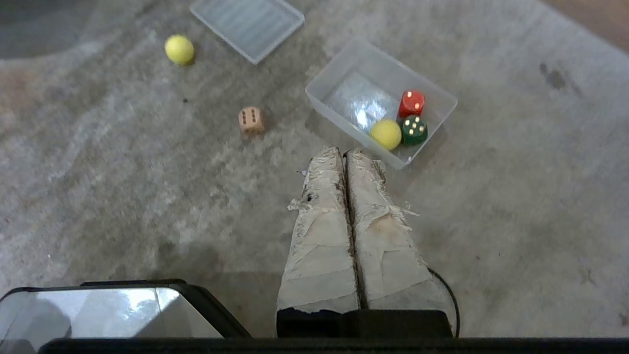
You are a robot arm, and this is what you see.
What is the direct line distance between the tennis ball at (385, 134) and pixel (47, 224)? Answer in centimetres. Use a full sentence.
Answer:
The Euclidean distance from the tennis ball at (385, 134) to pixel (47, 224) measures 77.6 cm.
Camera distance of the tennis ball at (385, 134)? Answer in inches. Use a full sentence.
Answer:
The camera sees the tennis ball at (385, 134) at a depth of 25.0 in.
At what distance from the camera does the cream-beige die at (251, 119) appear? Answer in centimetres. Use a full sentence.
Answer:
Measured from the camera, the cream-beige die at (251, 119) is 68.3 cm away.
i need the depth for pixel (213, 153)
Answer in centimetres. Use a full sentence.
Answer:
From the viewpoint of this photo, pixel (213, 153) is 72.1 cm away.
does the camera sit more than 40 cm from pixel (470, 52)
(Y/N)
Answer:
Y
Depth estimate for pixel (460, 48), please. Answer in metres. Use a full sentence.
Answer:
Pixel (460, 48) sits 0.740 m from the camera.
